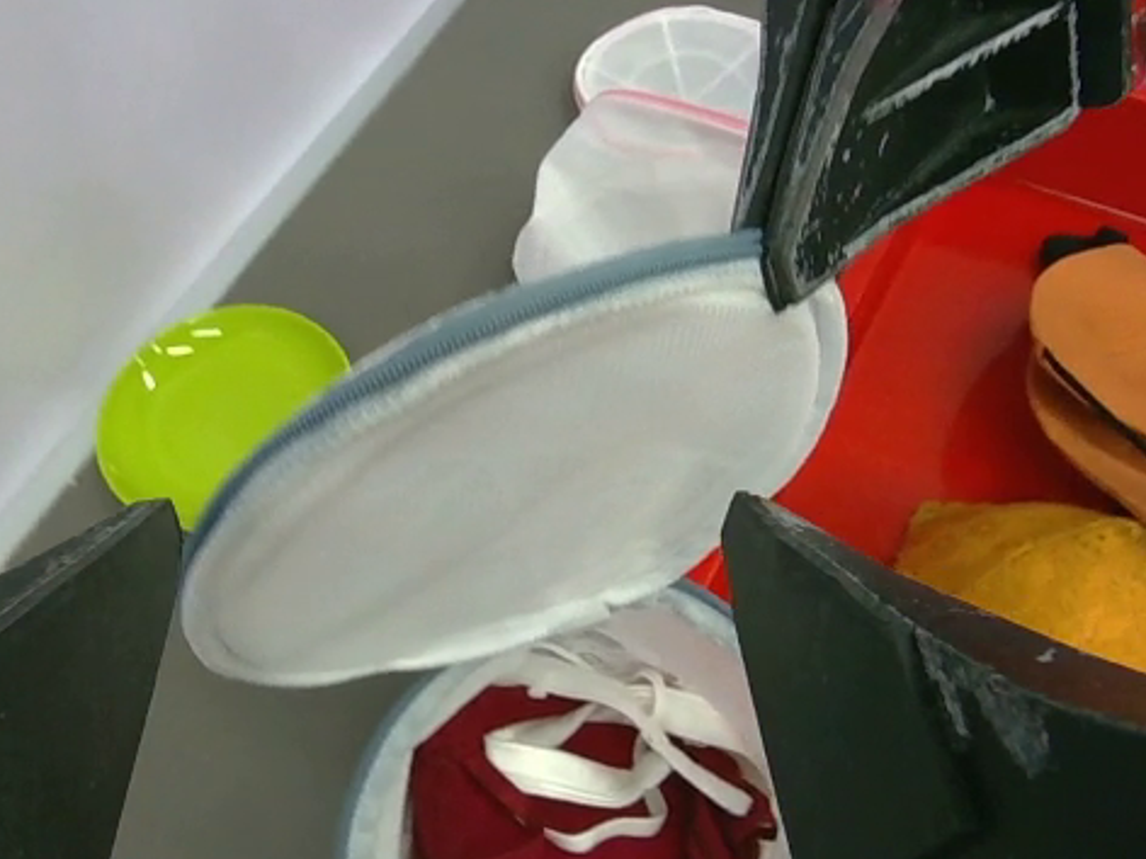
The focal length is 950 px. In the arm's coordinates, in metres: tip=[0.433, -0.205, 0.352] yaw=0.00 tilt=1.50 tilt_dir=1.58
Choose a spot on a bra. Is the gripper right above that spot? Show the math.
Bra: pixel (586, 850)
Going straight down, the gripper lands at: (544, 837)
Error right in the picture ≈ 0.014 m
Error up in the picture ≈ -0.003 m
Picture right, in the arm's axes = (cos(yaw), sin(yaw)) = (cos(0.00), sin(0.00)) = (1.000, 0.000)
Picture up, in the arm's axes = (-sin(yaw), cos(yaw)) = (0.000, 1.000)
Move = error right × picture right + error up × picture up = 0.014 × (1.000, 0.000) + (-0.003) × (0.000, 1.000) = (0.014, -0.003) m
Target = tip + move = (0.433, -0.205) + (0.014, -0.003) = (0.447, -0.208) m
Length of the move = √(0.014² + (-0.003)²) = 0.014 m
Lined up (within 0.02 m)? 0.014 < 0.02, so yes
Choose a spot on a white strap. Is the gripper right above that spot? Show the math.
White strap: pixel (649, 712)
Going straight down, the gripper lands at: (544, 837)
Error right in the picture ≈ 0.041 m
Error up in the picture ≈ 0.041 m
Picture right, in the arm's axes = (cos(yaw), sin(yaw)) = (cos(0.00), sin(0.00)) = (1.000, 0.000)
Picture up, in the arm's axes = (-sin(yaw), cos(yaw)) = (0.000, 1.000)
Move = error right × picture right + error up × picture up = 0.041 × (1.000, 0.000) + 0.041 × (0.000, 1.000) = (0.041, 0.041) m
Target = tip + move = (0.433, -0.205) + (0.041, 0.041) = (0.474, -0.164) m
Length of the move = √(0.041² + 0.041²) = 0.058 m
Lined up (within 0.02 m)? 0.058 ≥ 0.02, so no
